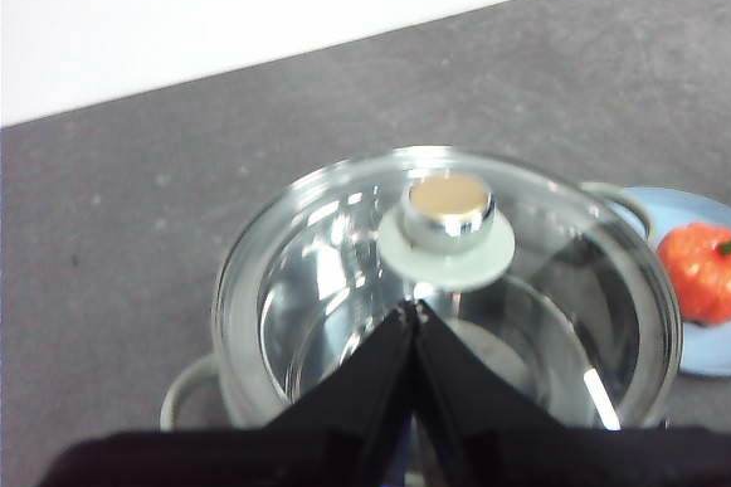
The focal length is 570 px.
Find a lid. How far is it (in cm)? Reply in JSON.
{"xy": [551, 290], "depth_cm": 38.0}
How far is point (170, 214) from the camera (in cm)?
56.4
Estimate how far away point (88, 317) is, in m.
0.47
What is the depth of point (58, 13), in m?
0.64
